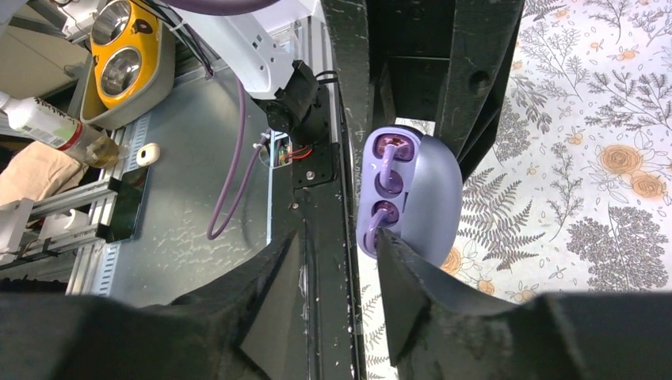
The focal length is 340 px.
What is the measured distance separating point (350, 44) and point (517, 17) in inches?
2.53

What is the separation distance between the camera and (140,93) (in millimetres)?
754

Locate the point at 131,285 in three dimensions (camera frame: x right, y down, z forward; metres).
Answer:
(-0.372, 0.164, 0.610)

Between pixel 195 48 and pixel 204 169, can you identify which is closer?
pixel 204 169

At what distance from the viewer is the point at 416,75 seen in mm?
175

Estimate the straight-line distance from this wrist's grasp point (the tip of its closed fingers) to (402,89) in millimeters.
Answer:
91

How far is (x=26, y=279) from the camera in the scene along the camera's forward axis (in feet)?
2.586

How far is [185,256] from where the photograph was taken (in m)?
0.589

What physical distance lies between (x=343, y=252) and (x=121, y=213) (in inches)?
19.43

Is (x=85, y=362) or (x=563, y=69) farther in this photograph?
(x=563, y=69)

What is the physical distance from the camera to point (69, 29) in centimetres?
112.6

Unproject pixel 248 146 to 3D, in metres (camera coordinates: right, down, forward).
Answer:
(-0.169, -0.088, 0.638)

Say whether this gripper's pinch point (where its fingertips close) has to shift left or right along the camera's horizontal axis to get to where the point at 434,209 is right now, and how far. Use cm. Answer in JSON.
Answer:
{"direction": "right", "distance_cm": 3.7}

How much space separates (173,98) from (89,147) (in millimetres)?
206

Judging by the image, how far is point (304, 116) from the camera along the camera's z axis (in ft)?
1.668

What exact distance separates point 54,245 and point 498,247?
2.773 feet

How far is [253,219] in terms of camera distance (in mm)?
566

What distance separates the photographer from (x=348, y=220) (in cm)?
50.0

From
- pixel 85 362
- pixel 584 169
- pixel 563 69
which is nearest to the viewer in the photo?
pixel 85 362

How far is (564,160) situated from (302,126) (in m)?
0.357

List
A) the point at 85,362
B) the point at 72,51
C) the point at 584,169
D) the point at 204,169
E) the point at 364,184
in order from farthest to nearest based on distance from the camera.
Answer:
the point at 72,51 → the point at 204,169 → the point at 584,169 → the point at 364,184 → the point at 85,362

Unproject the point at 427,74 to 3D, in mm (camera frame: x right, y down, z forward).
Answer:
(45, -61, 174)

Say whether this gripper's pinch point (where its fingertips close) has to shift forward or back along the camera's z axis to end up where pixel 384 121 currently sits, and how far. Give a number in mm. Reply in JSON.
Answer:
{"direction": "forward", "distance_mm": 33}

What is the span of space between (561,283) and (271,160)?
458 millimetres

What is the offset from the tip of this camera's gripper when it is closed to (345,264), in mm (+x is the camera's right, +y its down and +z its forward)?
(9, 80, 328)

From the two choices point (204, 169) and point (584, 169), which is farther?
point (204, 169)

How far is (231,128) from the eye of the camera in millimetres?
677
